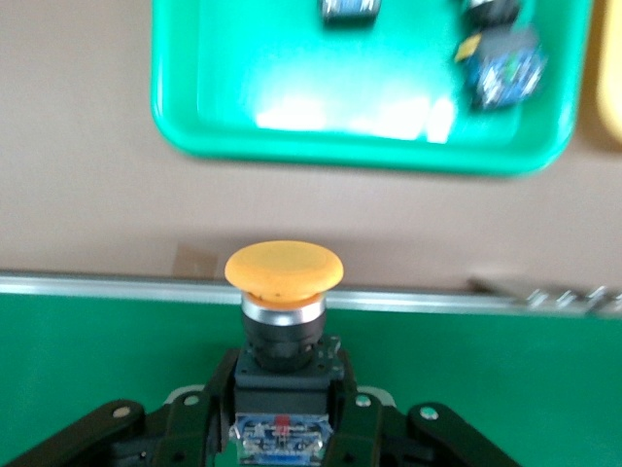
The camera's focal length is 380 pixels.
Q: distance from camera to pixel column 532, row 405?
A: 196 mm
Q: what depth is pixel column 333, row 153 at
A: 228 mm
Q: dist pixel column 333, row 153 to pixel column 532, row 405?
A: 176 mm
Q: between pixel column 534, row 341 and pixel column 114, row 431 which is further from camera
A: Pixel column 534, row 341
